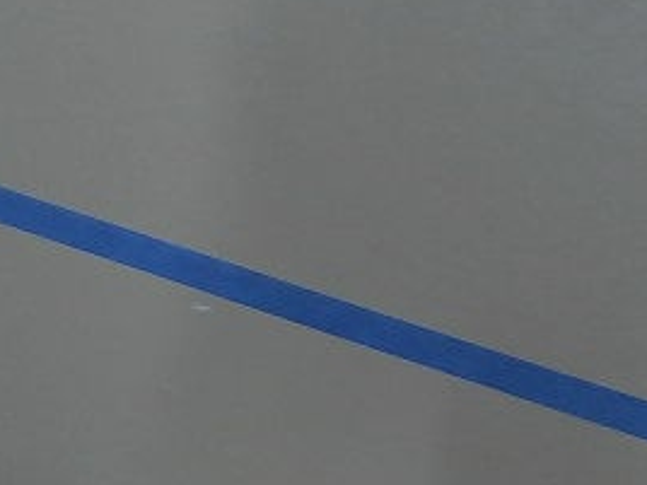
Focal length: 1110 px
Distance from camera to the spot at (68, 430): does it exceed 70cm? no
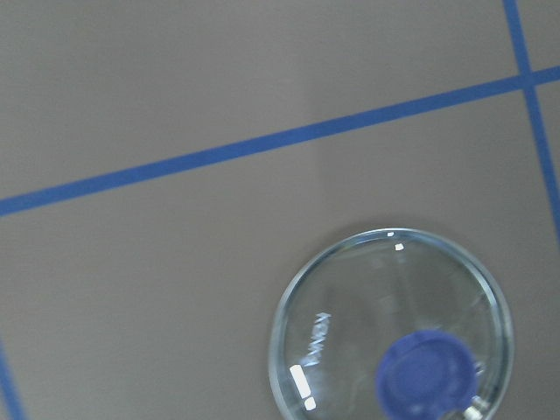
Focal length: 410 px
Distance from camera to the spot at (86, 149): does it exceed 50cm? no
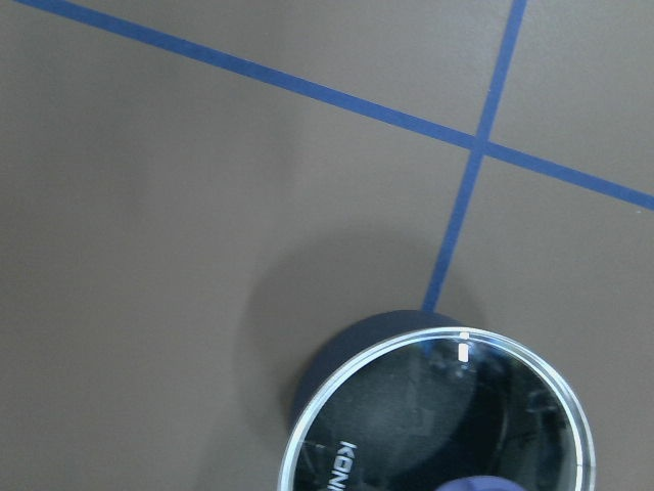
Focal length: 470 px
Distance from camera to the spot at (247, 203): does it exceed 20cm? yes
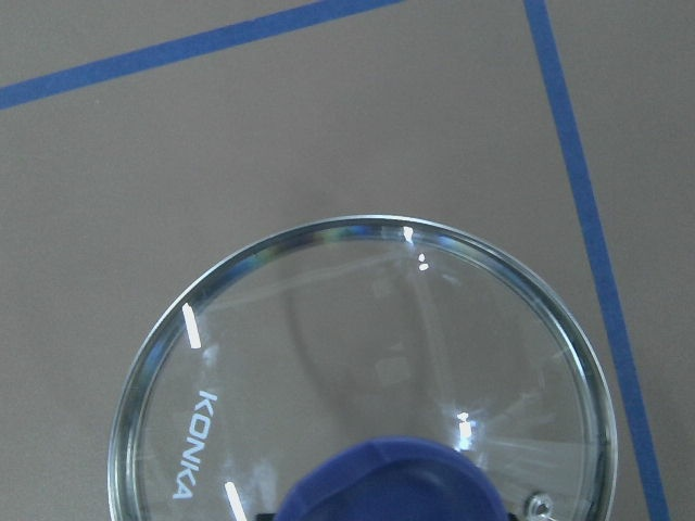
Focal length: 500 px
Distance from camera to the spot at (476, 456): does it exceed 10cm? yes
